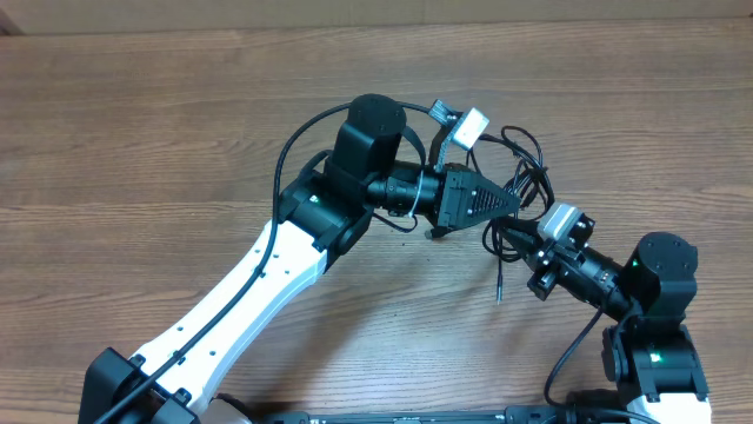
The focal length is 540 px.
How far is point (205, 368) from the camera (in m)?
0.418
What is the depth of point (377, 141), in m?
0.497
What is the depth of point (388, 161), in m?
0.535
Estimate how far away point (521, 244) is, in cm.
63.8
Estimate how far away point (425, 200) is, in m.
0.572
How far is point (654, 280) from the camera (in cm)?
52.2
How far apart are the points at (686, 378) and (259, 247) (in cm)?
43.2
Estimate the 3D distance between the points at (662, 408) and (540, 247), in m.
0.201
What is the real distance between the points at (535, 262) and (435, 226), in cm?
14.4
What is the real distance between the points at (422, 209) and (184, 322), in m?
0.267
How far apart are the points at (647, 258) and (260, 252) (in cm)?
37.3
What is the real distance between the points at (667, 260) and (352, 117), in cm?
33.7
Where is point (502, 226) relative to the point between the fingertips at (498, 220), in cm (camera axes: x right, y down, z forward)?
0.2, 0.7, -1.7
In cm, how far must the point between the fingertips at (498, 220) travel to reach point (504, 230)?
2.1
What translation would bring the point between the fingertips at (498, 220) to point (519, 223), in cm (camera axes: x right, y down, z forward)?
2.0, 0.2, -2.7
